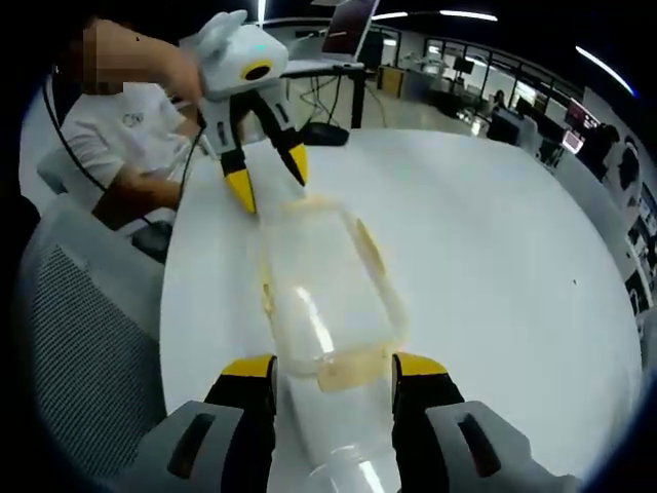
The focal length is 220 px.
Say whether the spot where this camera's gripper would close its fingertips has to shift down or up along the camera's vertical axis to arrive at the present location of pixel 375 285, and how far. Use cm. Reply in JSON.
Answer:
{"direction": "up", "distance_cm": 2.5}

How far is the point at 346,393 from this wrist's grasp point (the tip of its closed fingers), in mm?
54

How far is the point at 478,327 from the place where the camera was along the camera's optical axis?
0.171 metres

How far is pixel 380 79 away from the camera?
3.608 meters

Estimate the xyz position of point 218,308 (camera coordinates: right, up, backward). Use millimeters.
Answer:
(-105, -52, -178)

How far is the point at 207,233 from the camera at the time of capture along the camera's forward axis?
9.16 inches

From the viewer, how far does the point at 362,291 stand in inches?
7.67

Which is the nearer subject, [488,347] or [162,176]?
[488,347]

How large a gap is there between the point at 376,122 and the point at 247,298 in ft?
10.038

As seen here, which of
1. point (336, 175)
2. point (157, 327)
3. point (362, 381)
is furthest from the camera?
point (336, 175)

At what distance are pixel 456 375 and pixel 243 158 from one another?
28.3cm

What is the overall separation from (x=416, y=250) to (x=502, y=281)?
12.3 cm

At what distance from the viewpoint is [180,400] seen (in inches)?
4.76

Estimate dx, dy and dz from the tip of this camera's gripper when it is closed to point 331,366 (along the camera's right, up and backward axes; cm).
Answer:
(-1.2, -3.3, -2.6)

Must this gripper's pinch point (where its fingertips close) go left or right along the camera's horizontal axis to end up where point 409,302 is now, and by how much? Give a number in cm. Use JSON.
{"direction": "right", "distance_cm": 6.0}

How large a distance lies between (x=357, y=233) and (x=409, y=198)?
10.5 cm

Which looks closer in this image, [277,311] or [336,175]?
[277,311]

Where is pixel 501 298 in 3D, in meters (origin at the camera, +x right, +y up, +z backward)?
(0.194, -0.052, -0.189)

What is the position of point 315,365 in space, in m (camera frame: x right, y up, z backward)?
(-0.013, -0.088, -0.154)

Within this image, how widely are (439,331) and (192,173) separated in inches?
17.48

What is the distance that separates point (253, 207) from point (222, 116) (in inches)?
4.02

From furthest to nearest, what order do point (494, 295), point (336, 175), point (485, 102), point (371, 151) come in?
point (485, 102), point (371, 151), point (336, 175), point (494, 295)

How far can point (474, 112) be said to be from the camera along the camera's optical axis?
10.283 feet

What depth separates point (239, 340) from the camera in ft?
0.532

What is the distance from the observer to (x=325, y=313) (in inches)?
7.12

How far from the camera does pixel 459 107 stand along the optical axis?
10.436 feet

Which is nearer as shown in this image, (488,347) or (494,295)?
(488,347)
